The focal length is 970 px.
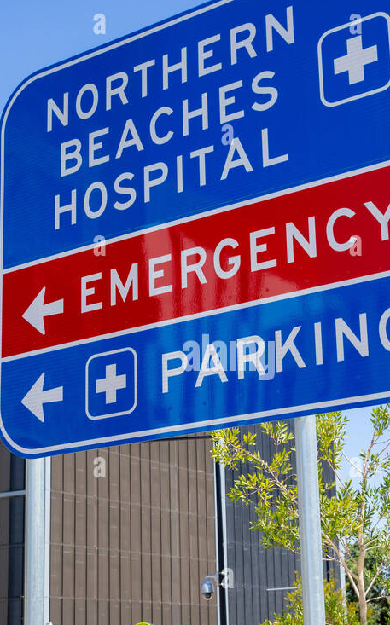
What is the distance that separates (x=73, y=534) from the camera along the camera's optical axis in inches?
1971

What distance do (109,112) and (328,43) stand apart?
1.01 metres

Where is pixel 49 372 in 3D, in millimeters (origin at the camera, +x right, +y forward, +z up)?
(-571, 3805, -235)

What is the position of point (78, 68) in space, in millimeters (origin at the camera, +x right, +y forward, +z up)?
(-481, 4127, 1004)

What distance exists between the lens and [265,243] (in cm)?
327

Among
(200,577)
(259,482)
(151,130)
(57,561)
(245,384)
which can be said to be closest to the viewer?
(245,384)

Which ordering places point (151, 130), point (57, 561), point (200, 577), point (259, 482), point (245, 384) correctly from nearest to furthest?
1. point (245, 384)
2. point (151, 130)
3. point (259, 482)
4. point (57, 561)
5. point (200, 577)

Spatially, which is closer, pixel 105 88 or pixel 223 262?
pixel 223 262

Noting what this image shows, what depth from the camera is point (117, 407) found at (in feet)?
11.6

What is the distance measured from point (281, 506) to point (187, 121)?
102 inches

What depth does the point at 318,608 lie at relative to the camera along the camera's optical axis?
9.35 feet

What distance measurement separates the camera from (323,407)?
2.99m

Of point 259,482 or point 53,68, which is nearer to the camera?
point 53,68

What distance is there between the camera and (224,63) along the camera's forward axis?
3643 mm

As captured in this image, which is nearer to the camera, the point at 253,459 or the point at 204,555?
the point at 253,459

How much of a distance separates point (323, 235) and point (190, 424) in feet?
2.52

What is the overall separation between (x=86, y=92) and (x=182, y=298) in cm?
111

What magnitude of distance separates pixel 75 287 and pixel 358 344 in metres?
1.30

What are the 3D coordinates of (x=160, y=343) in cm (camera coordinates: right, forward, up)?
(-12, 347, -11)

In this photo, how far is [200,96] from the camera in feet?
12.0

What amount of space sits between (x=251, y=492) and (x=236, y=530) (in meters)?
60.2

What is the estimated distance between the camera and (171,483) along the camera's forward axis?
57251 mm

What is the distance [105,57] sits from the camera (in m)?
4.06
